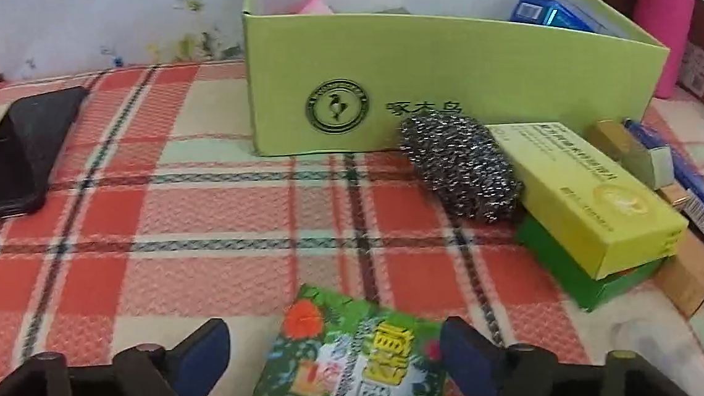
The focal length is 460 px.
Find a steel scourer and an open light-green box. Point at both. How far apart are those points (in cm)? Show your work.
Steel scourer: pixel (462, 167), depth ~ 22.3 cm
Open light-green box: pixel (440, 68), depth ~ 23.8 cm
Difference across the image ~ 5.7 cm
Depth difference = 23.8 - 22.3 = 1.5 cm
Total distance = sqrt(difference across the image**2 + depth difference**2) = sqrt(5.7**2 + 1.5**2) = 5.9 cm
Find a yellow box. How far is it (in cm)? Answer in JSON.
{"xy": [595, 198], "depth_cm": 19.4}
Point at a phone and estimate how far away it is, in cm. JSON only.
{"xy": [20, 155], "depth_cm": 25.2}
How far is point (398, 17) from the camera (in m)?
0.21
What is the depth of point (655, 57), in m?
0.24
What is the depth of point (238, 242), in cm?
21.8
